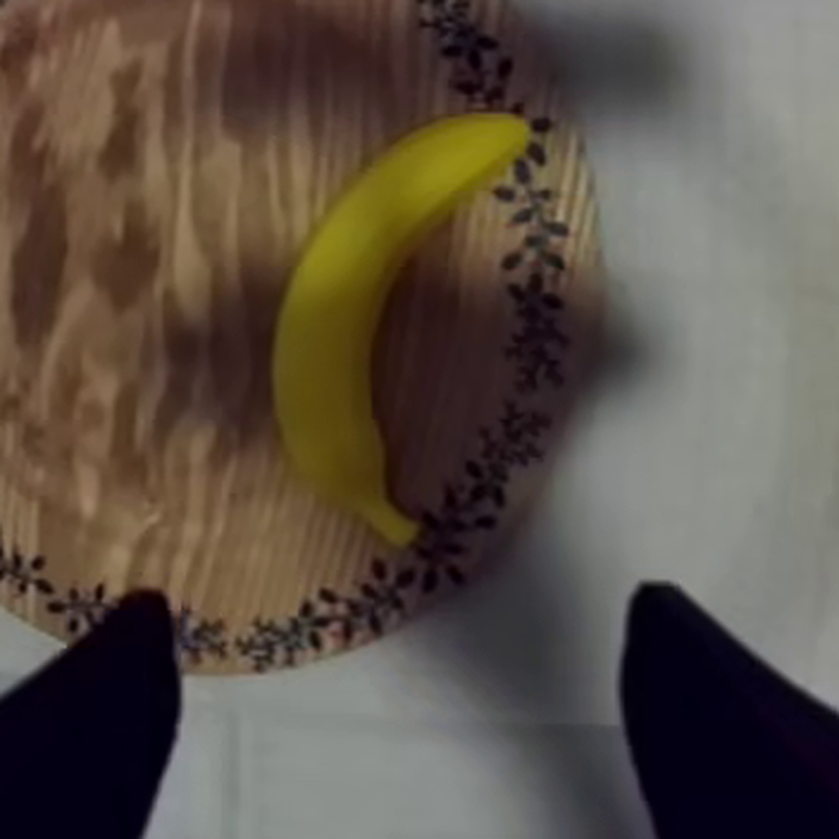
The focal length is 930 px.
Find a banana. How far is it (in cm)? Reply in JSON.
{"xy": [451, 156], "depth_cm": 27.5}
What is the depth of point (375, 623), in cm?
33.3
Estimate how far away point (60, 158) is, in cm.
31.7
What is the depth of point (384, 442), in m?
0.32
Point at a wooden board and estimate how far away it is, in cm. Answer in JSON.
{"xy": [122, 115], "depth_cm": 31.2}
